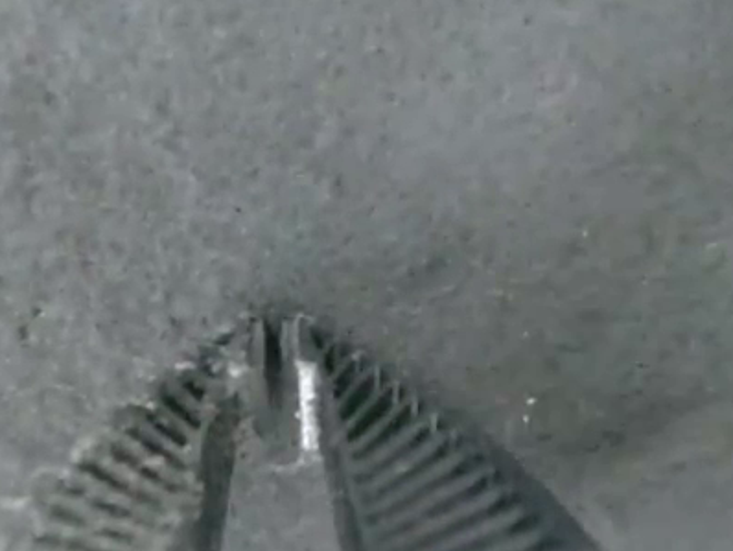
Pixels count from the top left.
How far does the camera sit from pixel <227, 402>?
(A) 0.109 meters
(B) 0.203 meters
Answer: (A) 0.109 meters
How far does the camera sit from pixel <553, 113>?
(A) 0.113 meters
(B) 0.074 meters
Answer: (A) 0.113 meters
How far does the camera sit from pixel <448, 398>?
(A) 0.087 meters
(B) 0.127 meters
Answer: (B) 0.127 meters
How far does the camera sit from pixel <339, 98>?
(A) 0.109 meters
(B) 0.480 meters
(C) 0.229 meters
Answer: (A) 0.109 meters
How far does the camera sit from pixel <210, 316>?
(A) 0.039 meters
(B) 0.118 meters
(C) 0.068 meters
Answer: (B) 0.118 meters
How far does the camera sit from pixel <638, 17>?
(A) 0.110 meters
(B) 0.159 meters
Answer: (A) 0.110 meters
